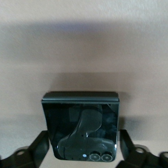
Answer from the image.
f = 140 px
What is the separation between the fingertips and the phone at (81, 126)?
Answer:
3.5cm.
